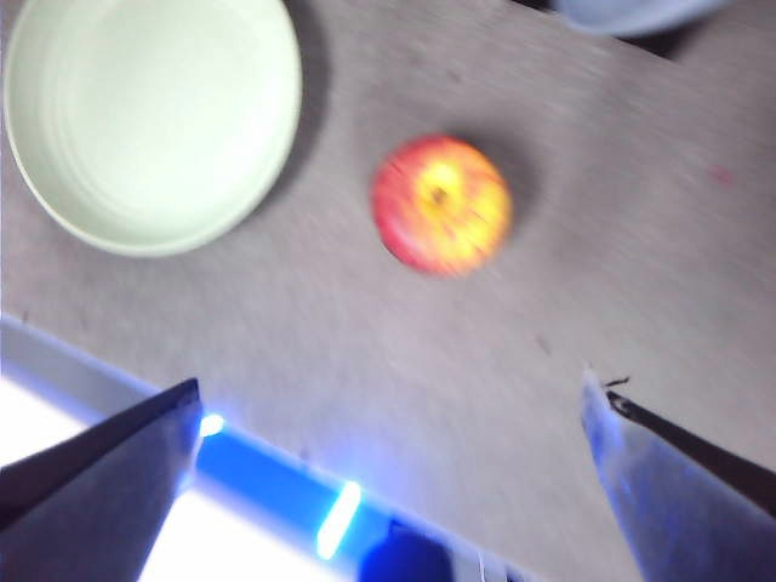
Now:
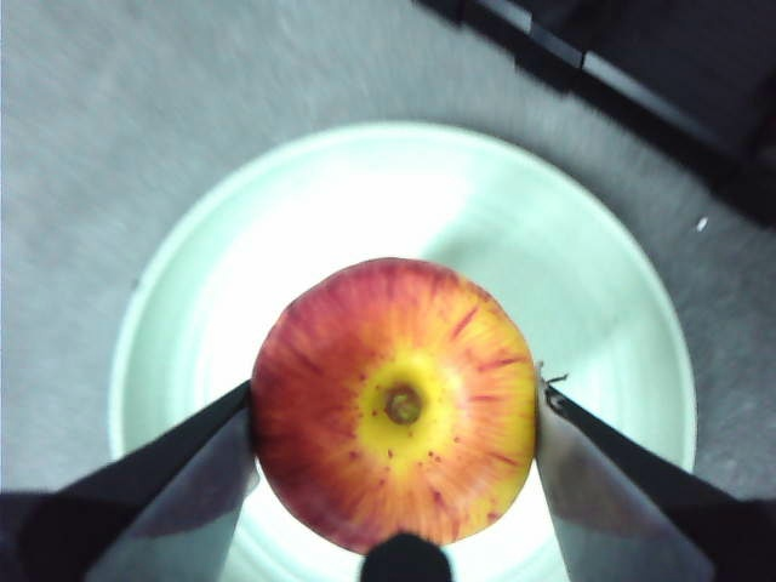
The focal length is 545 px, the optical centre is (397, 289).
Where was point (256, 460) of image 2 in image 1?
on the gripper
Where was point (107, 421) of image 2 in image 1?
[18, 171]
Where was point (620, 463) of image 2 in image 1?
on the gripper
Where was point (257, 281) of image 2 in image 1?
[78, 63]
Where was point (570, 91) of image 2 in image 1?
out of view
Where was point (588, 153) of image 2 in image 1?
out of view
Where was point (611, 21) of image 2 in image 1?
out of view
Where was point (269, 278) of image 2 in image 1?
[85, 59]
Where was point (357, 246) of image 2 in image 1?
[128, 25]
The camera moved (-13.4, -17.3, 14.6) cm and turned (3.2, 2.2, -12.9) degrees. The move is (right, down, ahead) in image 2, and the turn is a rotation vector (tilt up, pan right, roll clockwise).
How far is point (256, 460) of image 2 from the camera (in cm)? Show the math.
In image 1: it moves with the camera, so can't triangulate
Estimated depth ≈ 12.0 cm
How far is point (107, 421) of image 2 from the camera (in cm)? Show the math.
In image 1: (18, 171)
Lens distortion: small
Corrected for the turn = (18, 171) rotated by (-3.2, -2.2, 12.9) degrees = (26, 115)
Disparity in y = 115 − 421 = -306 px
Pixels from centre = 115 − 289 = -174 px
Depth = (focal length × move down − pixels from centre × move ahead) ÷ disparity = (545 × (-17.3) − (-174) × 14.6) ÷ (-306) = (-9428.5 − (-2540.4)) ÷ (-306) = -6888.1 ÷ (-306) = 22.5 cm
